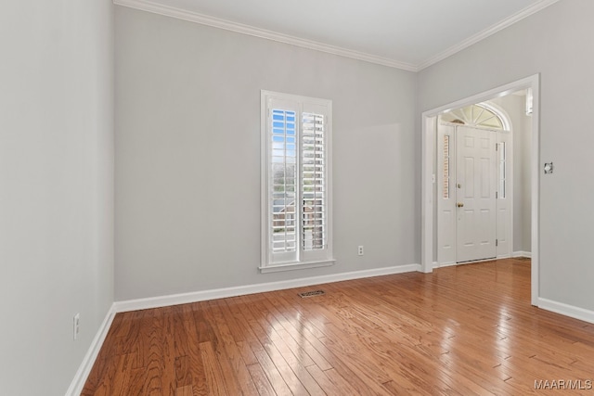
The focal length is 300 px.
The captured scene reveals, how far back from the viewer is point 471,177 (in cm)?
499

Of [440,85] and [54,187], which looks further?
[440,85]

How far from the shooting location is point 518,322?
8.52 feet

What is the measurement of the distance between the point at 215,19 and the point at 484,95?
3143 mm

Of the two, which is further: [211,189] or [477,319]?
[211,189]

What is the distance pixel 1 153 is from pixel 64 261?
0.75m

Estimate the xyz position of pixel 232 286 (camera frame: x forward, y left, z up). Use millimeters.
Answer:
(3322, 717, -980)

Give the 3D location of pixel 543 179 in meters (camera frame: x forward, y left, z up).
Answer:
(2.94, -2.42, 0.18)

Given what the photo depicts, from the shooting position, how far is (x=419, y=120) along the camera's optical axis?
4.37m

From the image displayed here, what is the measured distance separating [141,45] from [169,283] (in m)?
2.40

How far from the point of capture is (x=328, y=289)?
3.55 metres

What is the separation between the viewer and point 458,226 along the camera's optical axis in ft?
15.8

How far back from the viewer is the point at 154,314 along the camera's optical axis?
2.81m

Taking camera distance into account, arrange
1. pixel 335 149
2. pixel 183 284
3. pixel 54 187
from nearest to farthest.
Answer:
pixel 54 187 < pixel 183 284 < pixel 335 149

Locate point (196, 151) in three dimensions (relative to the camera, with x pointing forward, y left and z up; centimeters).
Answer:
(316, 106, 49)

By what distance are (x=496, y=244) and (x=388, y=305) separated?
3354 mm

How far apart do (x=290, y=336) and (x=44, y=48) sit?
2.29 m

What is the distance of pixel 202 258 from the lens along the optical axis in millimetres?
3188

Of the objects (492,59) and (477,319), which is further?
(492,59)

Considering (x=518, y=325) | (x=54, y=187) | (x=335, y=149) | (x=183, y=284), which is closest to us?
(x=54, y=187)

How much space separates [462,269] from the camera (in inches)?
177

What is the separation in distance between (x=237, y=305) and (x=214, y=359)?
1.01 meters

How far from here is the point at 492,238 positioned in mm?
5172
